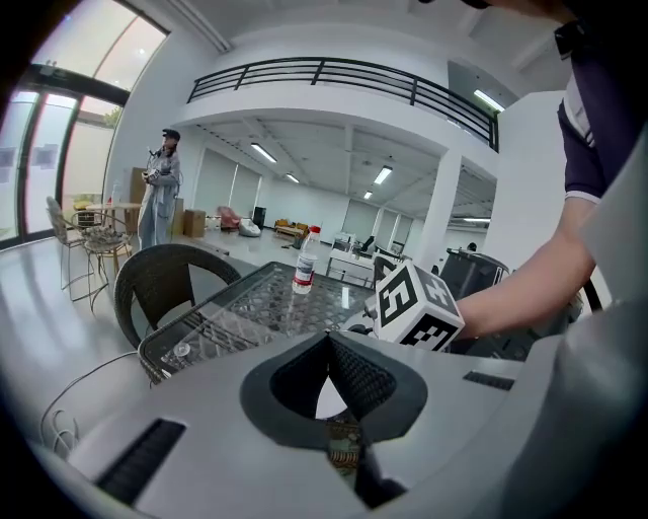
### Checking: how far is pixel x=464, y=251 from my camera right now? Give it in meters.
The distance from the camera to pixel x=464, y=251 is 1.173 m.

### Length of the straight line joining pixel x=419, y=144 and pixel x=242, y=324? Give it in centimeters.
The segment joining pixel x=419, y=144 and pixel x=242, y=324 has a length of 294.5 cm.

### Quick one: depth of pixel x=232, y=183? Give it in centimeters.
The camera is separated from pixel x=232, y=183 by 457.7 cm.

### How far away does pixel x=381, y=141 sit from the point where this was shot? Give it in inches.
From the lens, pixel x=381, y=141 is about 86.0 in away.

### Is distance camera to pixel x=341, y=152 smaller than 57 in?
Nope

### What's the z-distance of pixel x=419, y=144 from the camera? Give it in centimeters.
From the viewpoint of this photo, pixel x=419, y=144 is 182.7 cm away.

